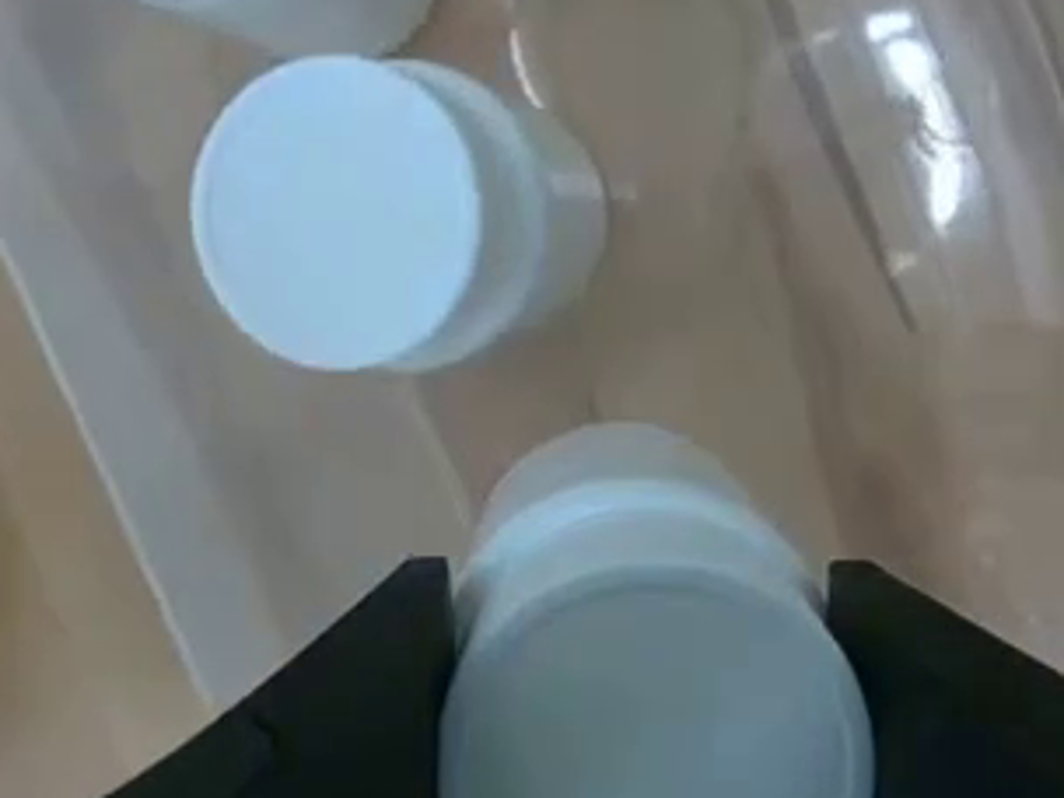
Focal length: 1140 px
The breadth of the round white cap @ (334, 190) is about 3.4 centimeters.
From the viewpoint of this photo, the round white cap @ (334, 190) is 12.5 centimeters away.
